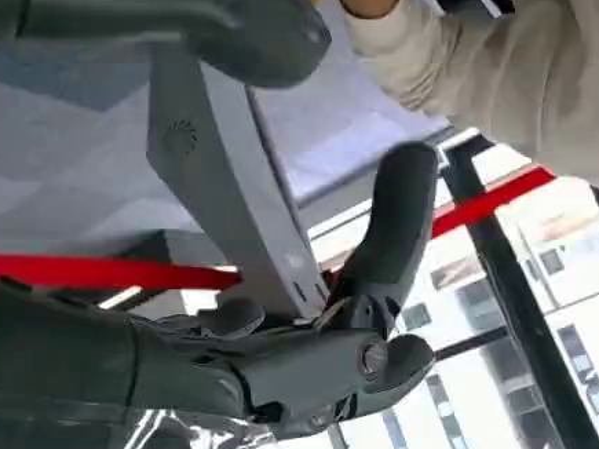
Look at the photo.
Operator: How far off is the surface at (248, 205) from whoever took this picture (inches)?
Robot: 48.6 inches
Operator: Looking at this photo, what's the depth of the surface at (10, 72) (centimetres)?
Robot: 175.0 centimetres
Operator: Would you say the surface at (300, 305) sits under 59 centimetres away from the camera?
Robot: No
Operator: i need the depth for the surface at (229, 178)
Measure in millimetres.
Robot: 1260 millimetres
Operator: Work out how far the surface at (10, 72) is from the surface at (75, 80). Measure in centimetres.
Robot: 19.1 centimetres
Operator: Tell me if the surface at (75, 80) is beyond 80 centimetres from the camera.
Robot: Yes
